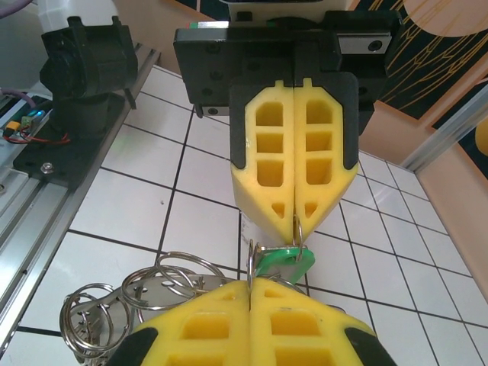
Query: What direction, left or right, puts the gripper in line with the green-tagged key located at (288, 261)?
A. right
B. left
Result: A
